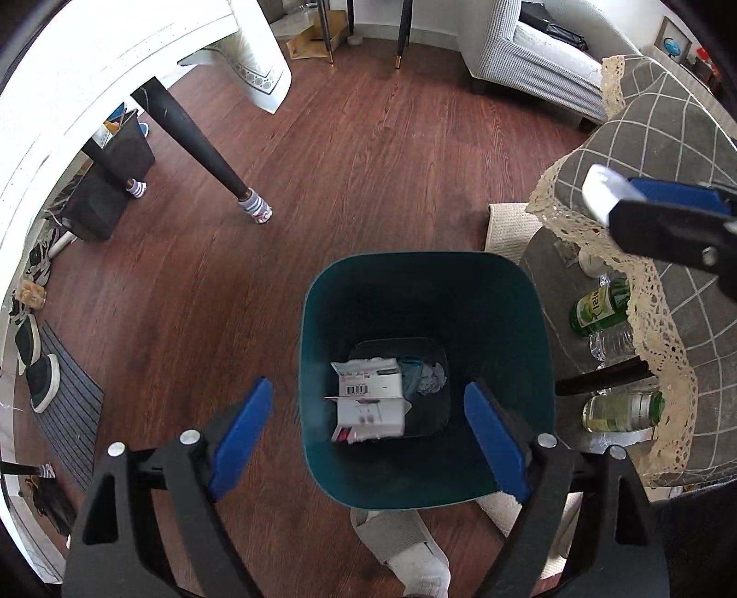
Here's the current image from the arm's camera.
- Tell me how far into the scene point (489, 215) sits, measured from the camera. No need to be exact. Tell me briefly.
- The picture puts point (489, 215) at a depth of 22 inches.
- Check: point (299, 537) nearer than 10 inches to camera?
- No
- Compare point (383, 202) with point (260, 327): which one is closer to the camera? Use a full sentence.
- Point (383, 202) and point (260, 327) differ in depth, and the closer of them is point (260, 327).
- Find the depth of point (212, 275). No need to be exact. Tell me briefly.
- The distance from the camera to point (212, 275) is 22 inches.
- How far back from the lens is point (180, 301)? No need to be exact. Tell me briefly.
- The distance from the camera to point (180, 301) is 21 inches.
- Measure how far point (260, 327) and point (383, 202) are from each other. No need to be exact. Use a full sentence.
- The actual distance between point (260, 327) and point (383, 202) is close to 15 inches.
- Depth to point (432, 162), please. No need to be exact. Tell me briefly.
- Point (432, 162) is at a depth of 26 inches.
